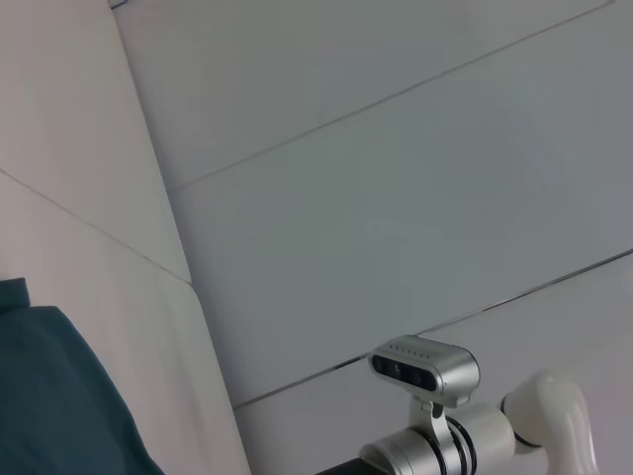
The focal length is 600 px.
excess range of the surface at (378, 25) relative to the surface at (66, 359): 54.1cm
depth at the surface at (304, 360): 92.6cm
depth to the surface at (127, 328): 65.2cm
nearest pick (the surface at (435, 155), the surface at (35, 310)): the surface at (35, 310)
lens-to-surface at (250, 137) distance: 104.1cm
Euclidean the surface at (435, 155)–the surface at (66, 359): 65.8cm
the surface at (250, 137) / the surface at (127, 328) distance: 48.6cm
